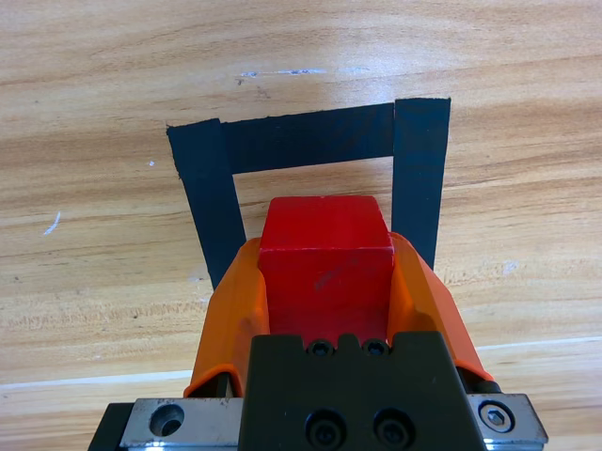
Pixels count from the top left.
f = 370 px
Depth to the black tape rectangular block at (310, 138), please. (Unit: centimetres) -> 13.8 cm
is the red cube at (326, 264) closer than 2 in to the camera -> no
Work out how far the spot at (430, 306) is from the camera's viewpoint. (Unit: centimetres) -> 9.9 cm
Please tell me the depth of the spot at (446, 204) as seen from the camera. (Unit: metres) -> 0.152 m
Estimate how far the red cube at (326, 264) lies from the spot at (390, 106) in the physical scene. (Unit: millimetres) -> 63 mm
